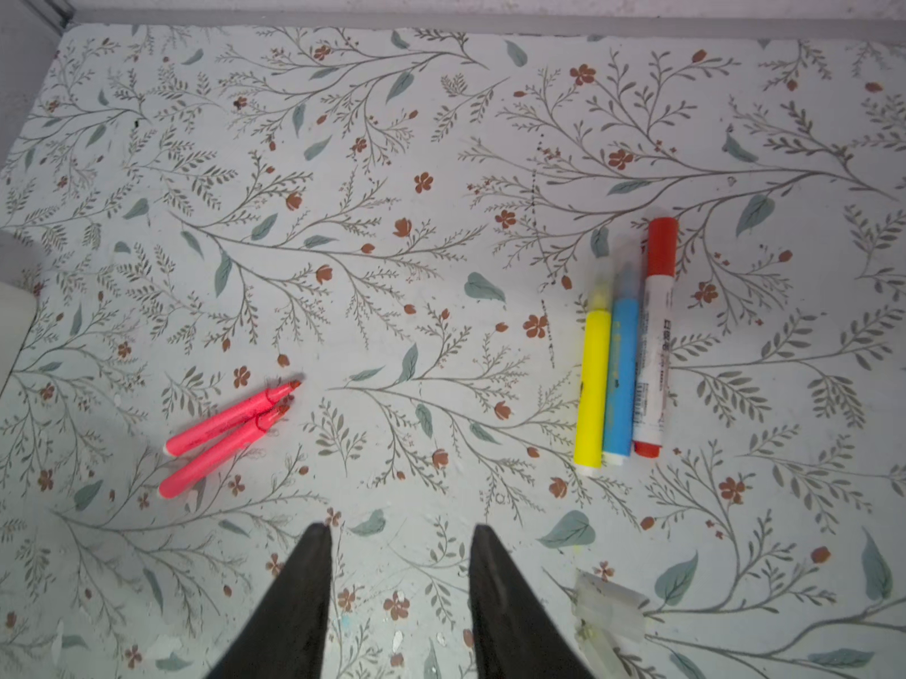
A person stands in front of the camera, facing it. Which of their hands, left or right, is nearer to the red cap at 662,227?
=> left
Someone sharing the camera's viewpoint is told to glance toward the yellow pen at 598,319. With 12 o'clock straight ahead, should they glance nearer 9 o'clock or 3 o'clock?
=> 3 o'clock
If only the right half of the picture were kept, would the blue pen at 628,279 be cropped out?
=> no
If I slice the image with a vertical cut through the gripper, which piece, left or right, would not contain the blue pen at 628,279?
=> left
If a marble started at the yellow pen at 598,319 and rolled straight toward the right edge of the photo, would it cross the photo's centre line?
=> no
